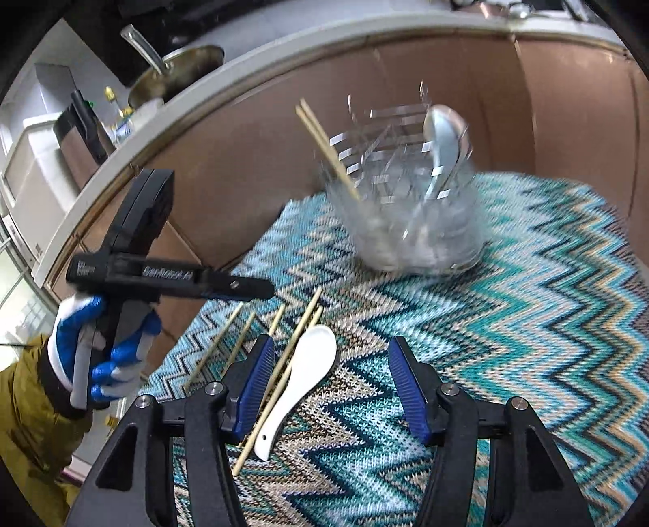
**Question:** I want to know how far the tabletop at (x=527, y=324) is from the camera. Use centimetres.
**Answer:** Looks like 15.0 cm.

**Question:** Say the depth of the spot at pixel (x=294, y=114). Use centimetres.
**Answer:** The depth is 42.2 cm.

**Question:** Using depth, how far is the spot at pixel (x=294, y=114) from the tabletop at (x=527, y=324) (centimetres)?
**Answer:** Looks like 50.7 cm.

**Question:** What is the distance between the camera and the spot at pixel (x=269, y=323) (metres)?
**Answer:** Roughly 0.288 m.

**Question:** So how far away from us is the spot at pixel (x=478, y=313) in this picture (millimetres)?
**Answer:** 181 mm.

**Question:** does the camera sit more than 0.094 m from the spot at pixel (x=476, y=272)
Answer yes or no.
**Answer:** Yes.

